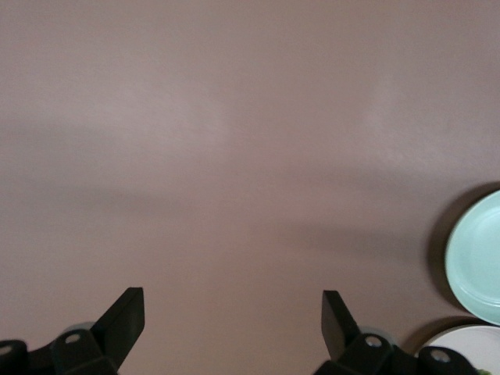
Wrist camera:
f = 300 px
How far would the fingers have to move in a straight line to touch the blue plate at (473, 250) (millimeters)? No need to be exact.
402
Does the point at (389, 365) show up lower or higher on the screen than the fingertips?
lower
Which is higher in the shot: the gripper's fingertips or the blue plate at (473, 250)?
the blue plate at (473, 250)
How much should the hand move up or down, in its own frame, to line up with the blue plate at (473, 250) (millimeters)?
42 down
